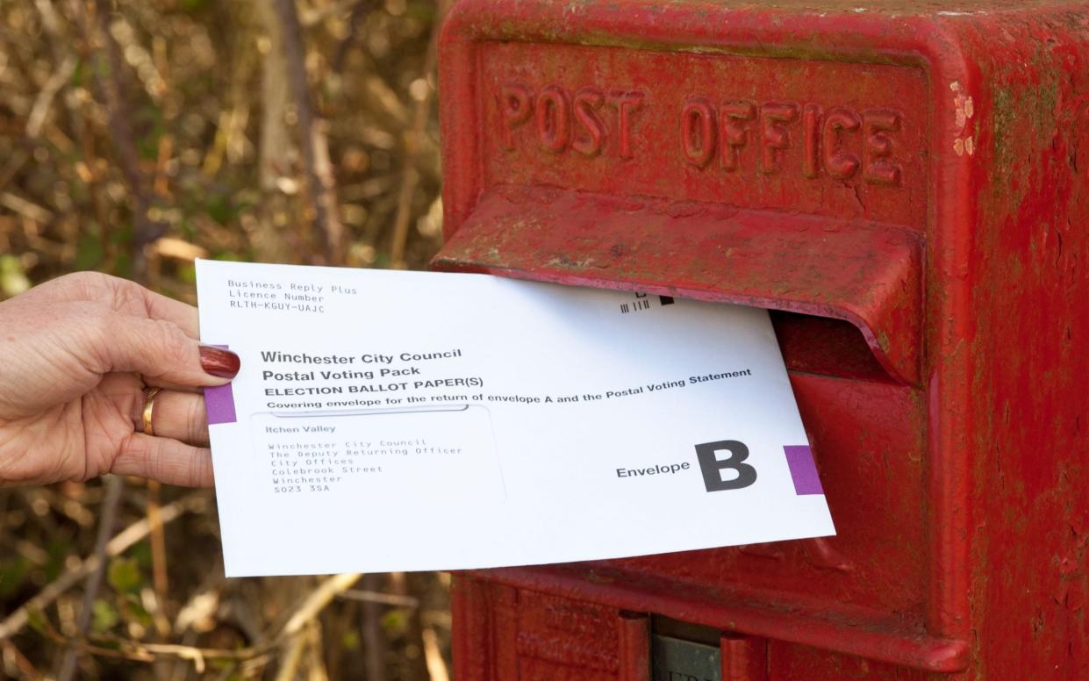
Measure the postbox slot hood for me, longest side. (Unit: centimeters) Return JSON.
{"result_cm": 17.0}

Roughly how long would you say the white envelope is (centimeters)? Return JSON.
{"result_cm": 22.1}

